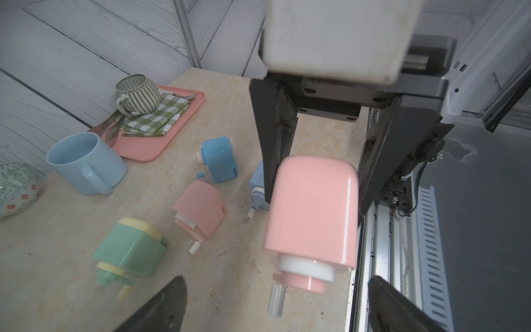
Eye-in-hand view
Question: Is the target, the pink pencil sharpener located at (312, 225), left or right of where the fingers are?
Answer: right

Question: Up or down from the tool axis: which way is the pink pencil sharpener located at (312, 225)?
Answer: up

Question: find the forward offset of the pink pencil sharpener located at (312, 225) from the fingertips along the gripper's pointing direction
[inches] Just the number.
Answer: 0.6

